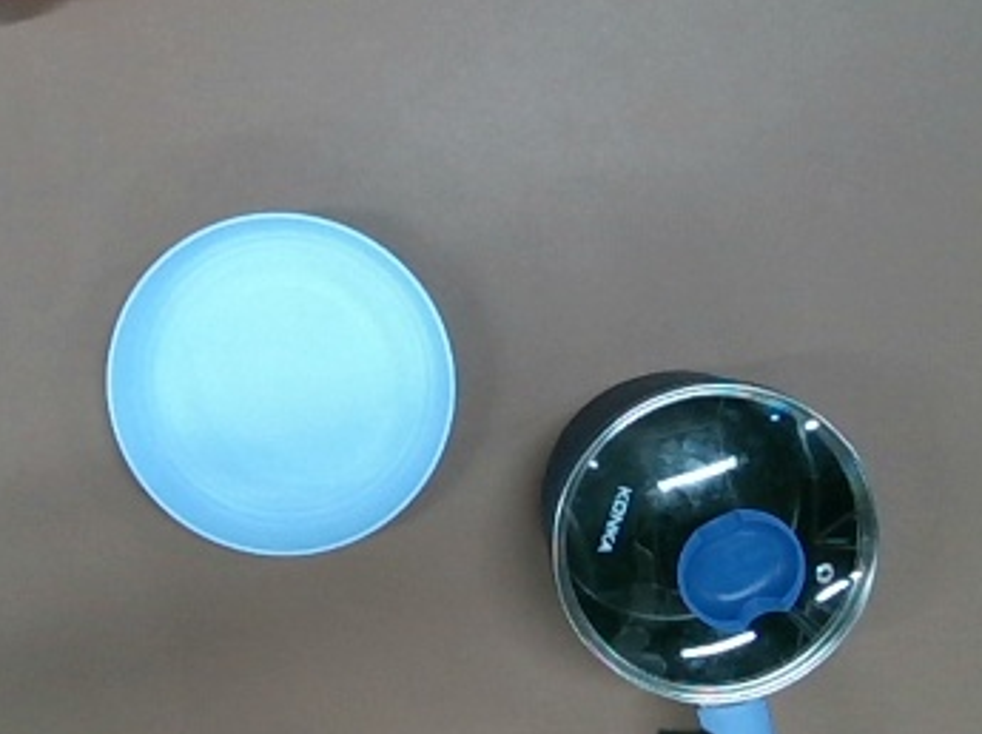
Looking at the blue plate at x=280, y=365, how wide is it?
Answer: about 19.7 centimeters
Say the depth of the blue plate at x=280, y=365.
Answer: about 64.6 centimeters
